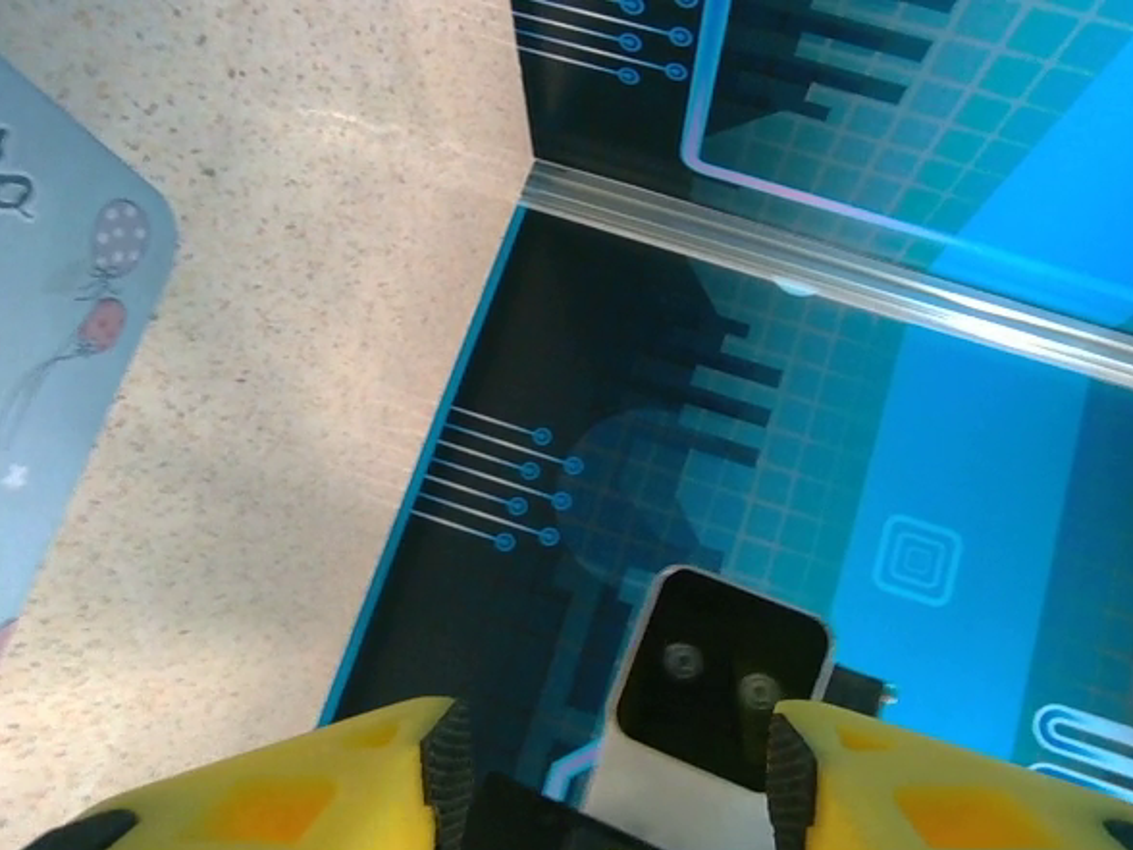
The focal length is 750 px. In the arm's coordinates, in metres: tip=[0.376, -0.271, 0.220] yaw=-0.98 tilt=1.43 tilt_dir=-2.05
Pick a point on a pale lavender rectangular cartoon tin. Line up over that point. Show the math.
Pale lavender rectangular cartoon tin: at (79, 230)
Spot straight below the gripper: left of the image
Error right in the image ~ 0.049 m
Error up in the image ~ -0.052 m
Image right, in the arm's axes = (cos(yaw), sin(yaw)) = (cos(-0.98), sin(-0.98)) = (0.557, -0.830)
Image up, in the arm's axes = (-sin(yaw), cos(yaw)) = (0.830, 0.557)
Move = error right * image right + error up * image up = 0.049 * (0.557, -0.830) + (-0.052) * (0.830, 0.557) = (-0.016, -0.070) m
Target = tip + move = (0.376, -0.271) + (-0.016, -0.070) = (0.360, -0.341) m
Distance to move = sqrt((-0.016)**2 + (-0.070)**2) = 0.072 m
Lined up to begin with (within 0.02 m)? 0.072 >= 0.02, so no
